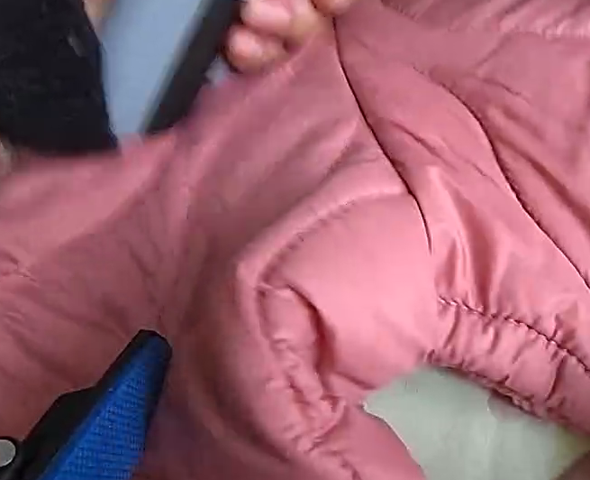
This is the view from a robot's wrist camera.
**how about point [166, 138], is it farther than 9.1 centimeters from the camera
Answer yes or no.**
yes

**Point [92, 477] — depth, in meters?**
0.086 meters

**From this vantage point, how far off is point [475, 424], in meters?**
0.117 meters

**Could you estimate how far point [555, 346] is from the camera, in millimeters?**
104 millimeters

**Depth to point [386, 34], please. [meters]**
0.145 meters

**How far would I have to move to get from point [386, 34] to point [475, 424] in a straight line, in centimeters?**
10.5 centimeters

